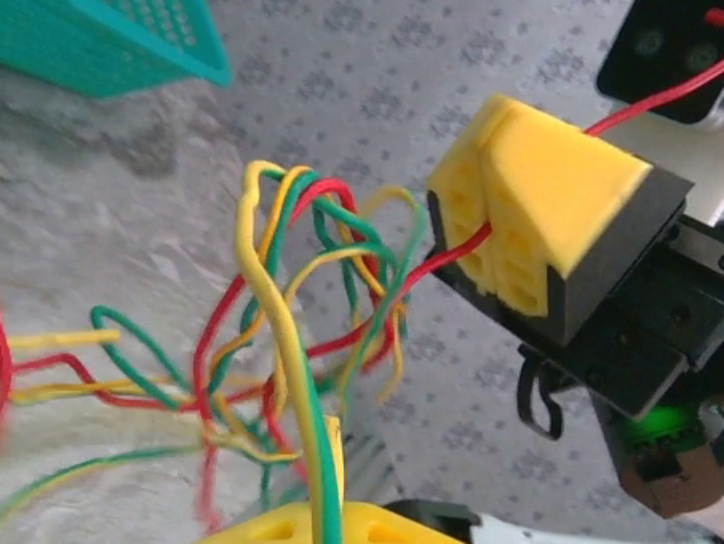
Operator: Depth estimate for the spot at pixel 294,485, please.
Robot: 55.1 centimetres.
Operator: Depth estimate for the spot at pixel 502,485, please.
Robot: 74.3 centimetres.
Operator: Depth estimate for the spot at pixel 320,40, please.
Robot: 77.7 centimetres.
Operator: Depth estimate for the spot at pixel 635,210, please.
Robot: 16.7 centimetres.
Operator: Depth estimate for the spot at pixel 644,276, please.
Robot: 20.3 centimetres.
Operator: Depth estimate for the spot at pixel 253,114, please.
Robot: 80.7 centimetres.
